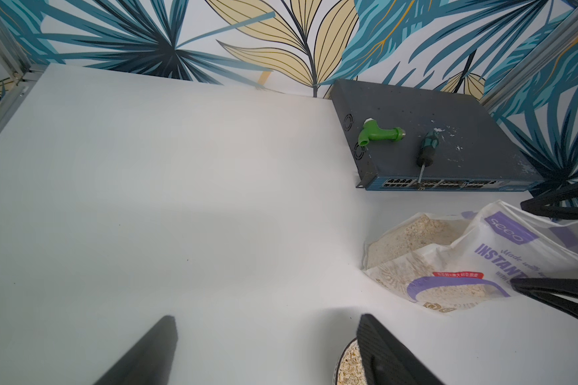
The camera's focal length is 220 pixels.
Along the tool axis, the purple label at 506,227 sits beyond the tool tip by 11 centimetres.
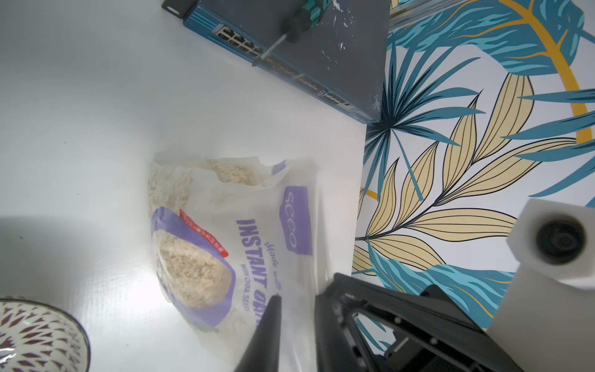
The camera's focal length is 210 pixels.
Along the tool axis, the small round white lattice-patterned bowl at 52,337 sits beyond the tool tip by 3 centimetres.
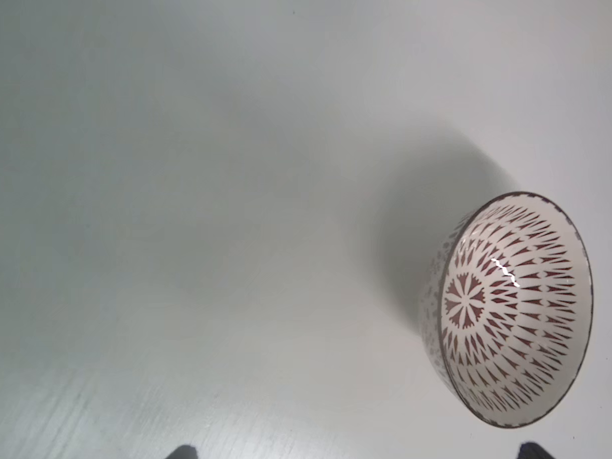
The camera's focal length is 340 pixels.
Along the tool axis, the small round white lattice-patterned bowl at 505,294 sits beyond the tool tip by 13 centimetres.
